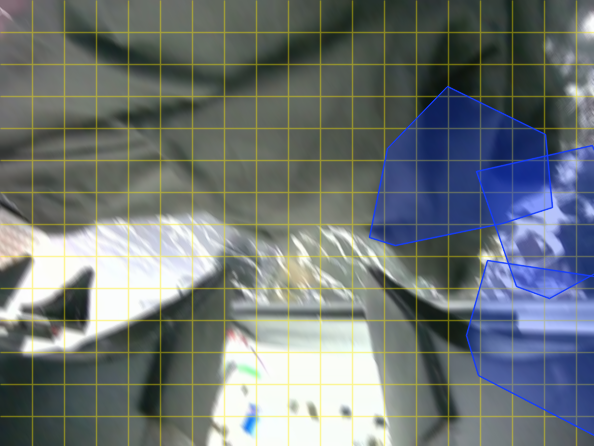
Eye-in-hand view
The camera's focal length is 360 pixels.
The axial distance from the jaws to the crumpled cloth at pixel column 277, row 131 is 7.2 cm.
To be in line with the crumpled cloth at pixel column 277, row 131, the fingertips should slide 0.9 cm left.
